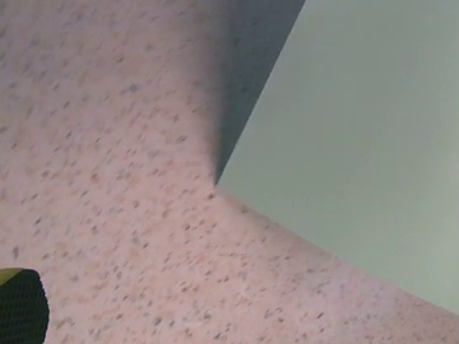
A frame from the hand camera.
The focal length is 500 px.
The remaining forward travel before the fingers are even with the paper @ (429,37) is 163 millimeters.
